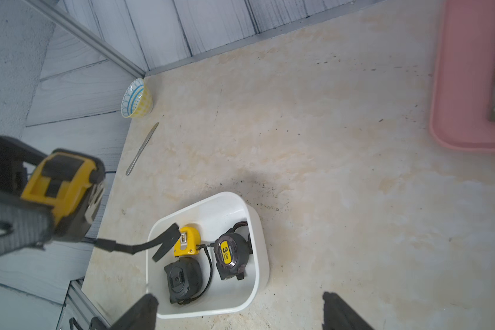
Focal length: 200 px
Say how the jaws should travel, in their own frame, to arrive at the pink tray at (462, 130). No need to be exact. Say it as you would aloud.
right by twenty-six centimetres; up by four centimetres; forward by seventeen centimetres
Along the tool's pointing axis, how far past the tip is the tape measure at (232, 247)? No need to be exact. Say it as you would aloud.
eighteen centimetres
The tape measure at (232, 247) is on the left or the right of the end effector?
left
